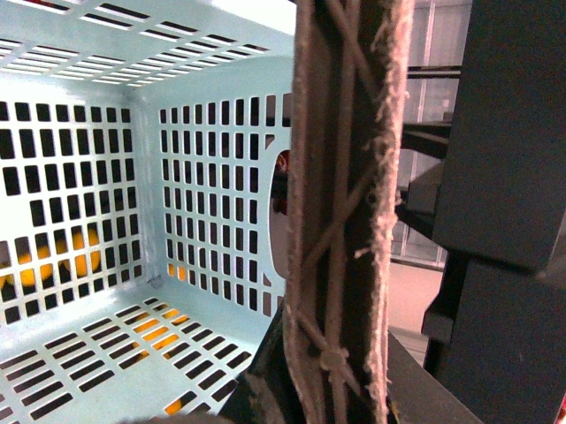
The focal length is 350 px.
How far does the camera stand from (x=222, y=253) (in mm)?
336

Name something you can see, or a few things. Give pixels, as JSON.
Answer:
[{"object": "frayed brown handle", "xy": [345, 211]}]

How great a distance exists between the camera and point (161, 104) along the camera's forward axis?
32.9 cm

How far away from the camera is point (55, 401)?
25.0 centimetres

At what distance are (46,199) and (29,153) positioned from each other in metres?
0.04

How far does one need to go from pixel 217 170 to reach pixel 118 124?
103 mm

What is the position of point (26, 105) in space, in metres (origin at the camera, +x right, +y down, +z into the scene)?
(-0.200, -0.087, 0.273)

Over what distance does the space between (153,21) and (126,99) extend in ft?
0.58

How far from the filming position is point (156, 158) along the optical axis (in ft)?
1.15

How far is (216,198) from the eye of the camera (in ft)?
1.07

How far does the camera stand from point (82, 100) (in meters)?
0.29

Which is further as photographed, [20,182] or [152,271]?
[152,271]

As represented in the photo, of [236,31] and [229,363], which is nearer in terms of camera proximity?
[236,31]

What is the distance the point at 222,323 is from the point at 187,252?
8.1 centimetres

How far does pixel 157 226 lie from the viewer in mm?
372

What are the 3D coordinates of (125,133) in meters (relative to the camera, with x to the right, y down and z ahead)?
(-0.148, -0.078, 0.331)

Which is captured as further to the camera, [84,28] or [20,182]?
[20,182]

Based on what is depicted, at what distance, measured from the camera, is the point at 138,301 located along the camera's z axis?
0.36 meters
